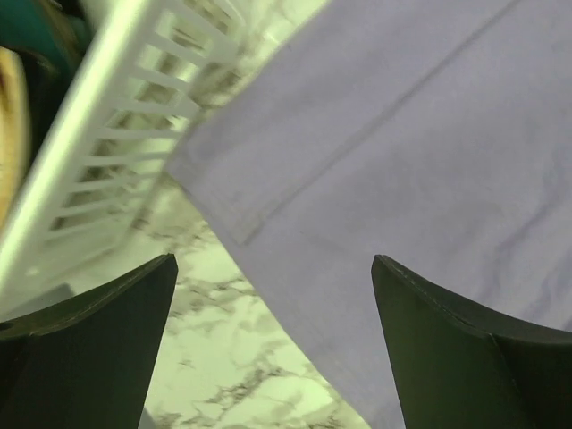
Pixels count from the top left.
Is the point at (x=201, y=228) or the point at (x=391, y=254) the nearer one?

the point at (x=391, y=254)

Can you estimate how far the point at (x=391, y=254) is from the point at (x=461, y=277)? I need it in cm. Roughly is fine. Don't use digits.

six centimetres

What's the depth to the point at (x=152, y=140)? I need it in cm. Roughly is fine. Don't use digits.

thirty-one centimetres

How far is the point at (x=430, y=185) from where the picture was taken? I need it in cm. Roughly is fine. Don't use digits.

twenty-nine centimetres

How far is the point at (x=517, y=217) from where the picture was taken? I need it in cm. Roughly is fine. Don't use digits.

twenty-seven centimetres

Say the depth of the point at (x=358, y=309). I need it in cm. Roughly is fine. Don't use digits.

thirty-two centimetres

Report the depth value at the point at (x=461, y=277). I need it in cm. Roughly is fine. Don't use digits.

twenty-nine centimetres

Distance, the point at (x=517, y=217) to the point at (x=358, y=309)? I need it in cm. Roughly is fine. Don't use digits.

fifteen centimetres

